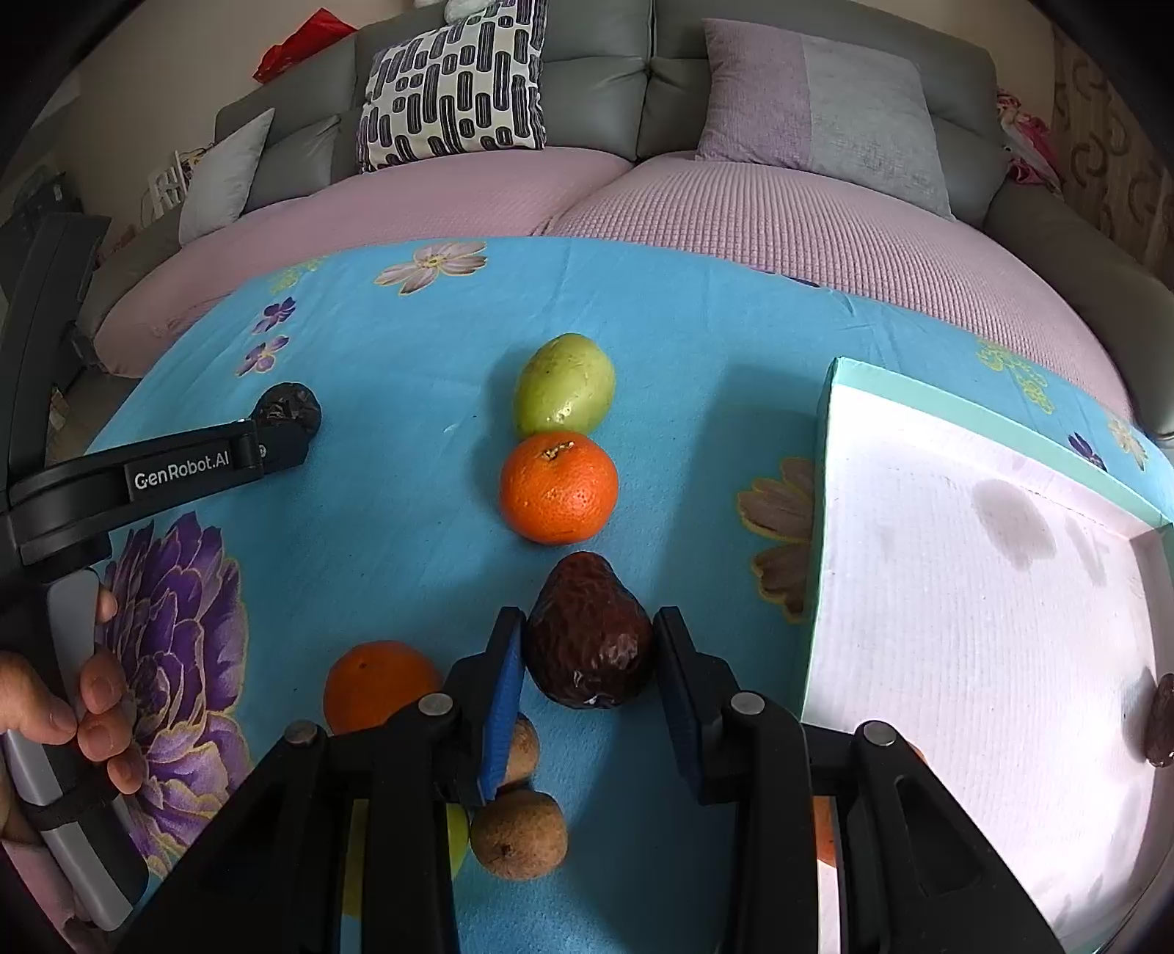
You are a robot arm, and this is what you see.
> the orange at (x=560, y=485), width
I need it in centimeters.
I'd estimate 3.7 centimeters.
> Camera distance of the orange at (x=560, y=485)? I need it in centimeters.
13.3 centimeters, roughly.
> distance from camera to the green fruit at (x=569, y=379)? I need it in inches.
About 6.2 inches.
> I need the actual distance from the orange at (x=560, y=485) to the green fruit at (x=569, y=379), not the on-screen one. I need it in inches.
Approximately 1.9 inches.
